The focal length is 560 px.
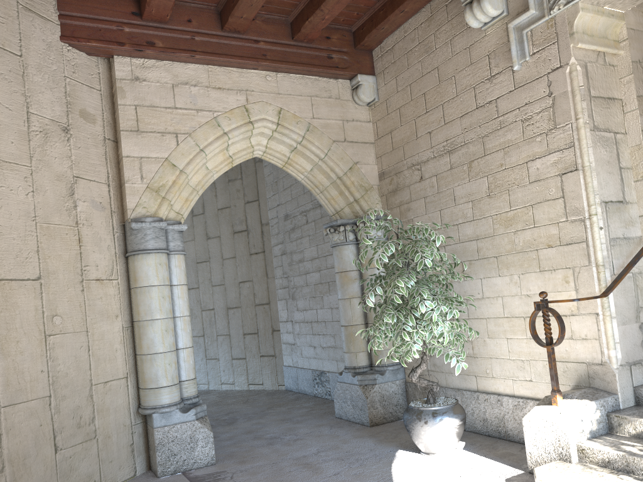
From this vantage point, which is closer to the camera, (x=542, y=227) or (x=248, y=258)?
(x=542, y=227)

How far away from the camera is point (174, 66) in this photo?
162 inches

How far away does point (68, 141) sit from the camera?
361cm

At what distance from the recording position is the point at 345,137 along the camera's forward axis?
15.6ft

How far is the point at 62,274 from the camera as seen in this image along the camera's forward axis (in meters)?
3.43

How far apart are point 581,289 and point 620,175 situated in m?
0.70

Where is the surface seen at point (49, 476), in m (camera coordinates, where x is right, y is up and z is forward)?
(-1.55, -1.19, 3.16)

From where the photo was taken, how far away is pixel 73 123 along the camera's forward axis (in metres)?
3.67

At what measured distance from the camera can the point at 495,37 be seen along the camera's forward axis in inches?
141

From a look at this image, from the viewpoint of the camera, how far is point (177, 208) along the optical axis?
4179 millimetres

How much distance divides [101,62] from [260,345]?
4126mm

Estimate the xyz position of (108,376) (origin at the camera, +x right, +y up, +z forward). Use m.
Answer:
(-1.41, -0.73, 3.69)

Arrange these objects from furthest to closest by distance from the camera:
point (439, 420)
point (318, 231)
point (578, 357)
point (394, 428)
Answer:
point (318, 231), point (394, 428), point (439, 420), point (578, 357)

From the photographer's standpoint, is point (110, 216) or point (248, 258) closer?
point (110, 216)

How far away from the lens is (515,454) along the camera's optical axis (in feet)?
11.2

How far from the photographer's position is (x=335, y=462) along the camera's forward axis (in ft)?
11.9

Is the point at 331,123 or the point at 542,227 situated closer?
the point at 542,227

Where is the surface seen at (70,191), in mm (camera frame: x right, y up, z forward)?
(-1614, 487, 3569)

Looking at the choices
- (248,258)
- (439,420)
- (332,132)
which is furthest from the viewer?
(248,258)

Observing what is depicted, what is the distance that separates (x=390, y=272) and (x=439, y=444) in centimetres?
113

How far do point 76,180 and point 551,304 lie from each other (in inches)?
122

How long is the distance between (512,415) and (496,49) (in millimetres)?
2387

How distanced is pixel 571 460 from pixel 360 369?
2115 mm
